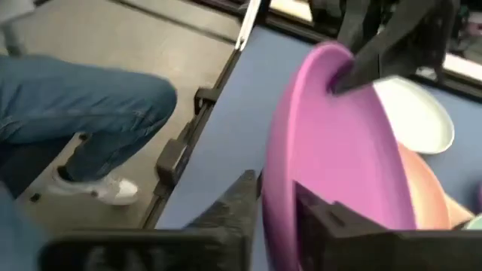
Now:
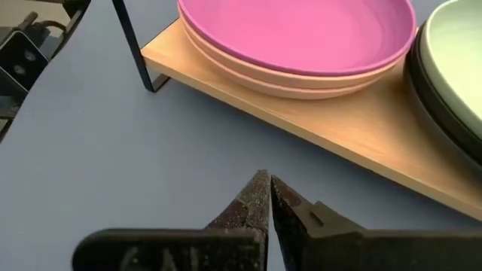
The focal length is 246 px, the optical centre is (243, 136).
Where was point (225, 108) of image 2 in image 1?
hidden
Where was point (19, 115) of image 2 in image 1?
[168, 198]
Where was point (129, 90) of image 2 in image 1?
hidden
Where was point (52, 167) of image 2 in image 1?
hidden
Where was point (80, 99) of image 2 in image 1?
[206, 193]
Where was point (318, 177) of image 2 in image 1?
out of view
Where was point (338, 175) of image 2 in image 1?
out of view
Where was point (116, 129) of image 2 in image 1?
hidden
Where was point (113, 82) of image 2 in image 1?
[228, 183]
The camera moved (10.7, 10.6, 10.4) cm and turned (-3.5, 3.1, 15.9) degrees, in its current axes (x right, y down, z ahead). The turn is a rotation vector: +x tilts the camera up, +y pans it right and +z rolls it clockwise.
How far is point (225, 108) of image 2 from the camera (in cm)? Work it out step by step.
Same point in image 1: hidden, so can't triangulate
Depth by eye ≈ 24.2 cm
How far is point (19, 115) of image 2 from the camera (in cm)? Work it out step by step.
Same point in image 1: (168, 198)
Lens distortion: small
Without the rotation = (168, 198) rotated by (3.5, -3.1, -15.9) degrees = (173, 203)
Parallax in x = 173 - 19 = 154 px
Pixels from centre = 173 - 243 = -70 px
Depth = (focal length · move right - pixels from centre · move ahead) / parallax = (246 · 10.7 - (-70) · 10.4) / 154 = (2632.2 - (-728)) / 154 = 3360.2 / 154 = 21.8 cm
